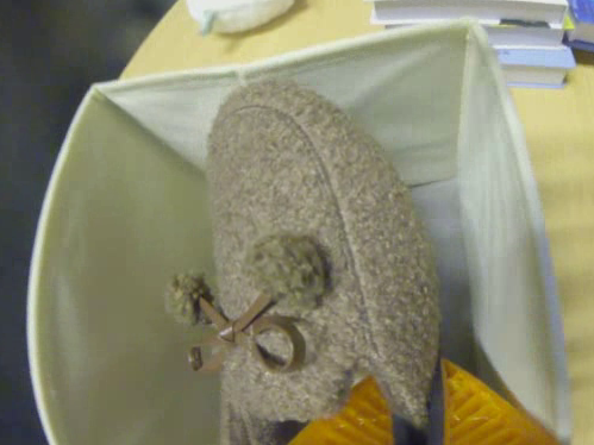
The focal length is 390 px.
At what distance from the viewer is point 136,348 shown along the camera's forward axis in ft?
0.64

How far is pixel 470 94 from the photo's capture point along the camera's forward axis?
14.1cm

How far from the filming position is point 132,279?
0.20 metres

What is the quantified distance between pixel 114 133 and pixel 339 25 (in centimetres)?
29.8

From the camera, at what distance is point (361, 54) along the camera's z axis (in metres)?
0.14

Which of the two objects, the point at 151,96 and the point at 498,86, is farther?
the point at 151,96

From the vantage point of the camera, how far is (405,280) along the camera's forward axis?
0.10 m

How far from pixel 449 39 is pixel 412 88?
0.03 metres

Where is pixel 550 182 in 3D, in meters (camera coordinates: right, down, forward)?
(0.187, -0.036, 0.246)

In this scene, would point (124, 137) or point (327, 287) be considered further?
point (124, 137)

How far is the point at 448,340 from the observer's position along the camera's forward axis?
0.733ft

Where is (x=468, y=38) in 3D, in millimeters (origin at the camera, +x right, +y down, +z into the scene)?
(59, -81, 122)

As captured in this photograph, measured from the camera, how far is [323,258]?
0.11 meters

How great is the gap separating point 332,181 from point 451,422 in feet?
0.28

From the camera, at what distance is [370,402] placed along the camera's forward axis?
4.13 inches

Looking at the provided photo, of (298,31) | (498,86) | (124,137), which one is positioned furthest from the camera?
(298,31)

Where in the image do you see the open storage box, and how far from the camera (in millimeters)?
(108, 281), 189 millimeters

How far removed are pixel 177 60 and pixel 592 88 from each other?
474mm
